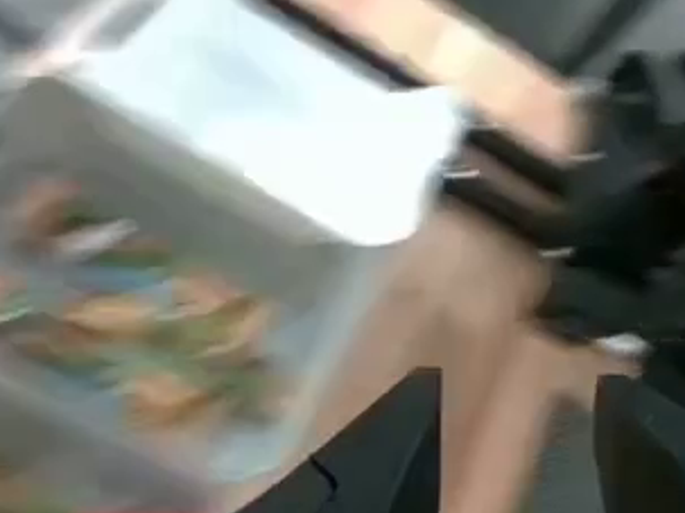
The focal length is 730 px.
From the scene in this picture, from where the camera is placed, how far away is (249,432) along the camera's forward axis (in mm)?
385

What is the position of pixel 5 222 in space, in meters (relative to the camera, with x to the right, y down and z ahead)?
(-0.173, -0.017, 0.418)

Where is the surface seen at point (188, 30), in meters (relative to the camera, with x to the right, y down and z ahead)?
(-0.090, -0.137, 0.472)

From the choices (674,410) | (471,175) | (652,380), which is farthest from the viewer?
(471,175)

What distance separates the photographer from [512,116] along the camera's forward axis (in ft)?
1.934

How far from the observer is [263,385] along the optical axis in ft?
1.326

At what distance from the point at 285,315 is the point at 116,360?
0.097m

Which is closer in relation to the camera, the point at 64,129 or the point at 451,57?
the point at 64,129

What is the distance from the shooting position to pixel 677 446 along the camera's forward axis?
0.241ft

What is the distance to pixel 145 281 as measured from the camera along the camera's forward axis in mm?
426

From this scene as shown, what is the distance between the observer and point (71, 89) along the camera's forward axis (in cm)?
38.4

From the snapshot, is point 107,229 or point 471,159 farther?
point 471,159

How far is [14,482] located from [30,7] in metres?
1.374

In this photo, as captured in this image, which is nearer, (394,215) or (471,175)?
(394,215)

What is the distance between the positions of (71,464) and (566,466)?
0.959 ft

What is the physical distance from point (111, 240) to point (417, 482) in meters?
0.379

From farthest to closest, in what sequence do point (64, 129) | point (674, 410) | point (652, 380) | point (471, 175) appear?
point (471, 175) → point (64, 129) → point (652, 380) → point (674, 410)

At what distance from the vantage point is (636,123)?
1.960ft

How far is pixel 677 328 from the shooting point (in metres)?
0.333

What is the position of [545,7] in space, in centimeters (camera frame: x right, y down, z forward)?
(52.9, -64.5, 185.4)

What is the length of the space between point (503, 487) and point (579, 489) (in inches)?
2.23

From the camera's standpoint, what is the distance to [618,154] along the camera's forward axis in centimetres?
57.0

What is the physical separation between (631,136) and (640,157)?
0.402 feet
